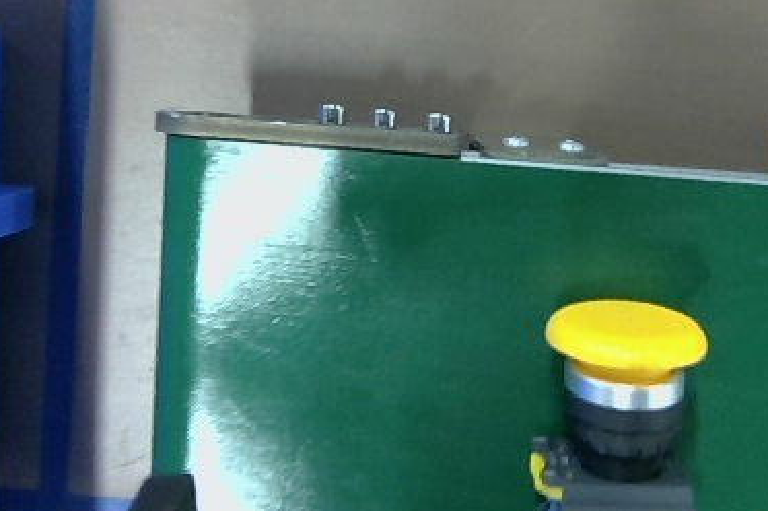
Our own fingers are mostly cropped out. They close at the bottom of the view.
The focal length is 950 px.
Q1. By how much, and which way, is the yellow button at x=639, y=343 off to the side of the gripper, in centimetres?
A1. My estimate is 4.3 centimetres right.

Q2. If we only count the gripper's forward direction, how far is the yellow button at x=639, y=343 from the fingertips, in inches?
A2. 3.5 inches in the pointing direction.

